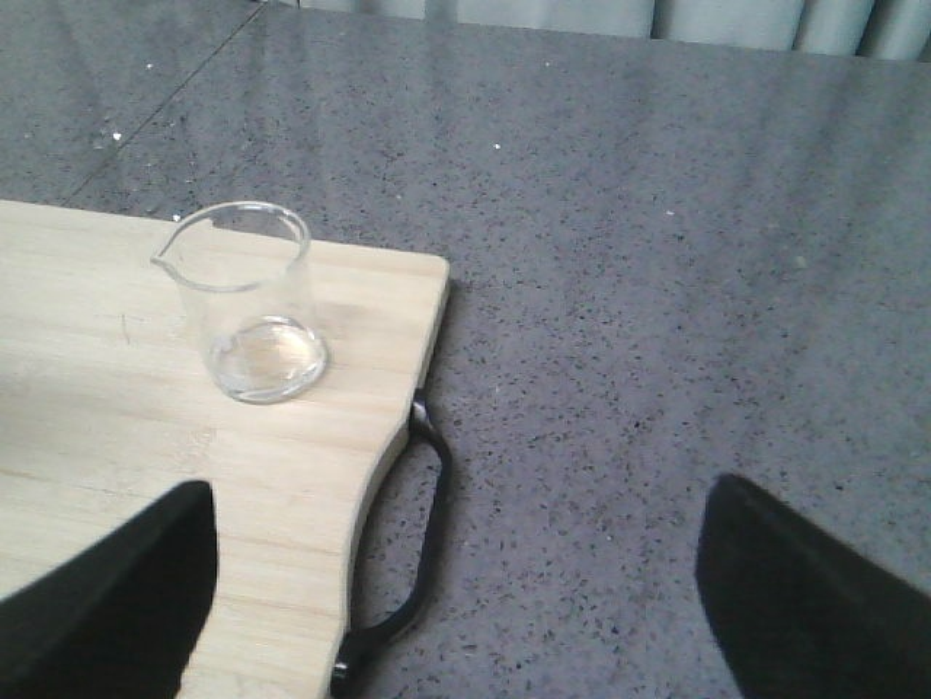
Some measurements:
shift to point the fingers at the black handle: 0.032 meters left and 0.088 meters down
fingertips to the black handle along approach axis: 0.067 meters
